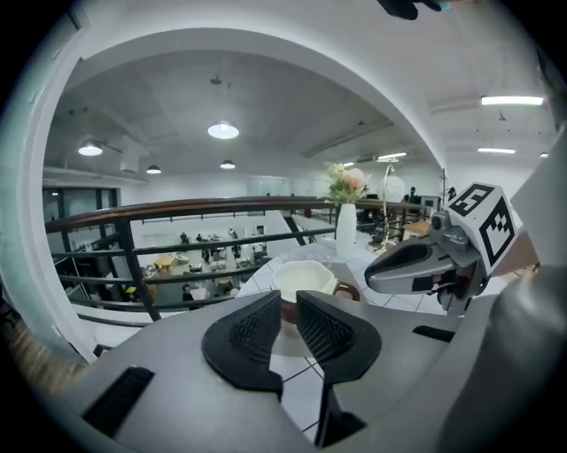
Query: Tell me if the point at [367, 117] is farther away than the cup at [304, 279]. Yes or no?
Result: Yes.
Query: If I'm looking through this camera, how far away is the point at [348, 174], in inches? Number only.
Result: 16.7
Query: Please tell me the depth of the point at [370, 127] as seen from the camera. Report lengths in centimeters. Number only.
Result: 313.6
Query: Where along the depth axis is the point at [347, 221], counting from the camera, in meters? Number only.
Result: 0.459
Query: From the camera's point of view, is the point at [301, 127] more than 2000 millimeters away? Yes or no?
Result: Yes.
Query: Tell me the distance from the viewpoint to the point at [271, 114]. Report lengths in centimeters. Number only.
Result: 290.6
